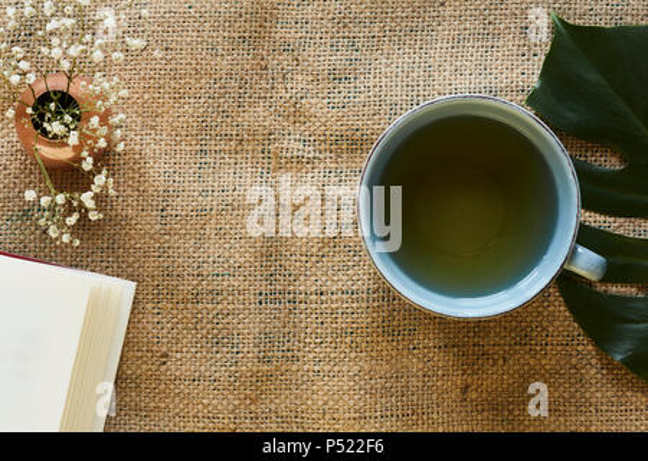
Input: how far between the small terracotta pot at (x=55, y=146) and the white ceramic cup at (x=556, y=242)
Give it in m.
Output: 0.243
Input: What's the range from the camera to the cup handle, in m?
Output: 0.408
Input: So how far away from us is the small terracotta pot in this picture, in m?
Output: 0.445
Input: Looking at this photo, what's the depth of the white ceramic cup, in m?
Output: 0.413
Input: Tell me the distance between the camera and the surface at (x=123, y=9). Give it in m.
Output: 0.481
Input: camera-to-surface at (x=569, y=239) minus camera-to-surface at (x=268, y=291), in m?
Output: -0.063
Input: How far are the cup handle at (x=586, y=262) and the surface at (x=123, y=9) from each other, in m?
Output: 0.269
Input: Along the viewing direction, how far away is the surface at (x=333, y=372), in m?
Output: 0.466
